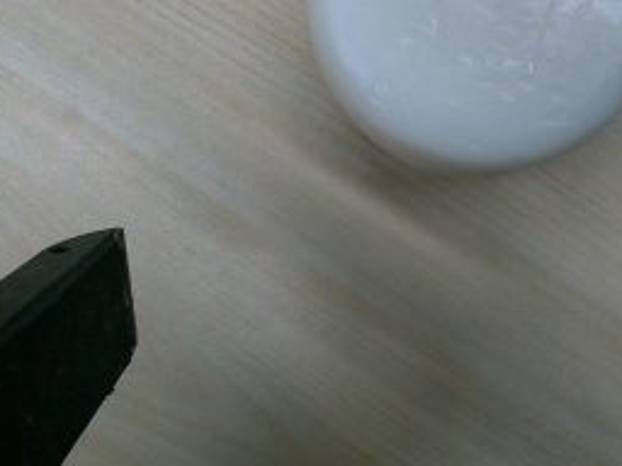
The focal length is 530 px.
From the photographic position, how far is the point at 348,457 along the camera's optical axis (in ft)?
0.458

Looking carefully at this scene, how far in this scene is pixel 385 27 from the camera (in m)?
0.088

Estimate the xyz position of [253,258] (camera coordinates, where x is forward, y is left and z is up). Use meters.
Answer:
(0.135, 0.014, -0.006)

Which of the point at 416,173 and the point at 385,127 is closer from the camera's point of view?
the point at 385,127

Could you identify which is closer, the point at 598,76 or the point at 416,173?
the point at 598,76

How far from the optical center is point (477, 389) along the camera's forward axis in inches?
5.19

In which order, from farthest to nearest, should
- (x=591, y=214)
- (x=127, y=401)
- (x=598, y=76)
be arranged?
(x=127, y=401), (x=591, y=214), (x=598, y=76)

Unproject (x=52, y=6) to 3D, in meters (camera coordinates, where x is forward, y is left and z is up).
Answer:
(0.131, 0.064, 0.056)

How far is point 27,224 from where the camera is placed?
14.1cm

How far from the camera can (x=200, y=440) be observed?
0.474ft

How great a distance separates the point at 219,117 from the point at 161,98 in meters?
0.015

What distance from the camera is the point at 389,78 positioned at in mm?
88

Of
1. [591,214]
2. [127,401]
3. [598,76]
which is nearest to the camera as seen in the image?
[598,76]

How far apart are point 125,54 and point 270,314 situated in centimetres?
7.4

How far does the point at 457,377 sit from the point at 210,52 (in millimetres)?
101

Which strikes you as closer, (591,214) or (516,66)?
(516,66)

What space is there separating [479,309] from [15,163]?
0.123 meters

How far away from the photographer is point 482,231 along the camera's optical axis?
4.94 inches

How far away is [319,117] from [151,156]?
43mm

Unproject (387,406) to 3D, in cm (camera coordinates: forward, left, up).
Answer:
(13.6, -2.0, -4.4)

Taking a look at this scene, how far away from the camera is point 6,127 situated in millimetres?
138

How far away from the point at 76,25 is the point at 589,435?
0.536 feet

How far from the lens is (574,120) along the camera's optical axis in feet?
0.275
